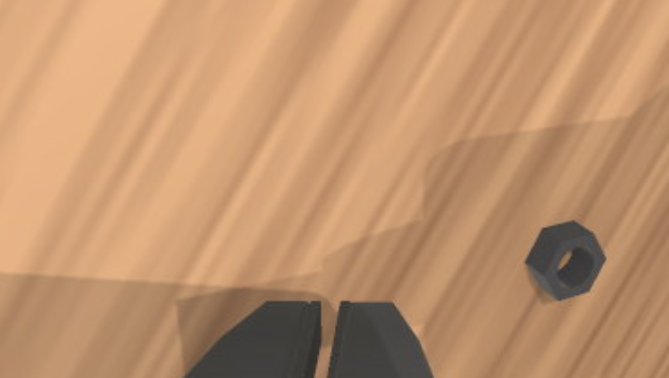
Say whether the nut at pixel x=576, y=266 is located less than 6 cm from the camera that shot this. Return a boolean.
false
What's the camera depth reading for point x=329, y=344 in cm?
12.4 cm
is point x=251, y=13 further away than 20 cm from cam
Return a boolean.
false
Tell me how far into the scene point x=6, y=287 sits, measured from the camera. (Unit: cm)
10.4 cm
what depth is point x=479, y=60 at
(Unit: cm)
11.7 cm
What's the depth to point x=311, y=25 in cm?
10.7 cm
